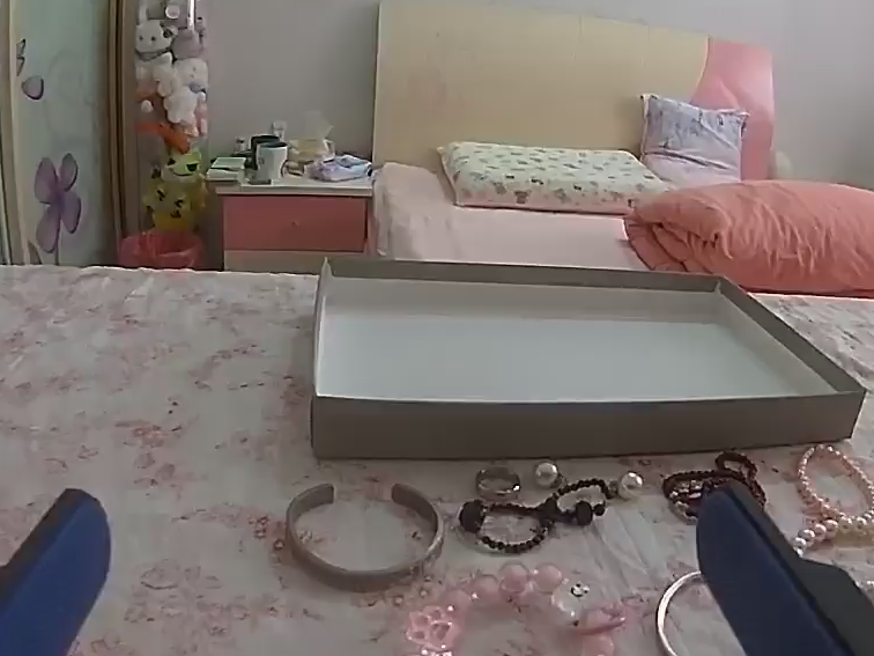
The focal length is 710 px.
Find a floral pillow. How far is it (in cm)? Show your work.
Position in the image: (534, 178)
Opposite edges: (446, 173), (667, 185)
Size in the image = sqrt((667 - 446)^2 + (185 - 173)^2) = 221 px
Physical size: about 66.7 cm
Depth = focal length * physical size / size in the image = 710 * 66.7 / 221 = 214.3 cm
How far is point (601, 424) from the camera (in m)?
0.347
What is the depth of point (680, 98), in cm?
235.3
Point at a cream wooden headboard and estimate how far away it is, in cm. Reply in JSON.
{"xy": [457, 68], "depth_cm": 226.6}
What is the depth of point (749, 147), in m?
2.379
